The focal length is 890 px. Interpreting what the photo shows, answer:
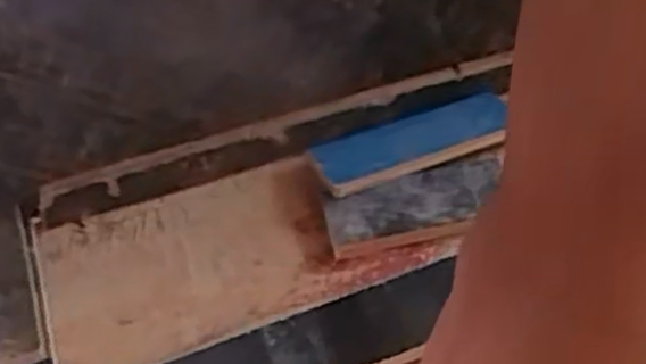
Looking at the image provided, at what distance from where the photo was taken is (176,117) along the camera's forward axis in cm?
71.1

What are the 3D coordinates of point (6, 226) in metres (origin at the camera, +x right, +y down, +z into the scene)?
(-0.241, 0.035, 0.695)

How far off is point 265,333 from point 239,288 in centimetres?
7.2

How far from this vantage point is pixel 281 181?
0.748 metres

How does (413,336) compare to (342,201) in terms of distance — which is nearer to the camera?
(413,336)

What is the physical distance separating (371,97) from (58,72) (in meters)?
0.262

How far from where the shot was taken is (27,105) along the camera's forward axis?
0.664m

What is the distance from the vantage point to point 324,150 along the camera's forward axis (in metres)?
0.756

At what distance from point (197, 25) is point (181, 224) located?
0.533 ft

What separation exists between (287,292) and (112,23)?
0.228 metres

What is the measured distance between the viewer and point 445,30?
77.2cm

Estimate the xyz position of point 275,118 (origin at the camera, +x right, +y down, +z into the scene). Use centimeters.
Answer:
(-3.8, -5.2, 74.0)

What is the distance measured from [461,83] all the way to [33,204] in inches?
14.65

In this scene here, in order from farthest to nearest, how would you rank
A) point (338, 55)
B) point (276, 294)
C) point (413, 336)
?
1. point (338, 55)
2. point (276, 294)
3. point (413, 336)

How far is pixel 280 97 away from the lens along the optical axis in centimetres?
73.2

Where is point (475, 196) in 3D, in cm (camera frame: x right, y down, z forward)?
(12.0, 1.1, 69.1)

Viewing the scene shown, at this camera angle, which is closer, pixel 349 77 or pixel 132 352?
pixel 132 352

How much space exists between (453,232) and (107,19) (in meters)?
0.297

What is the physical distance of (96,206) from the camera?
0.725m

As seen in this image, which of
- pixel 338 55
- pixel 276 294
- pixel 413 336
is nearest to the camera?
pixel 413 336

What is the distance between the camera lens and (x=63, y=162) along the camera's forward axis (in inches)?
28.10

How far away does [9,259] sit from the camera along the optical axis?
2.189ft

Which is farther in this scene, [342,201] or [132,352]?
[342,201]
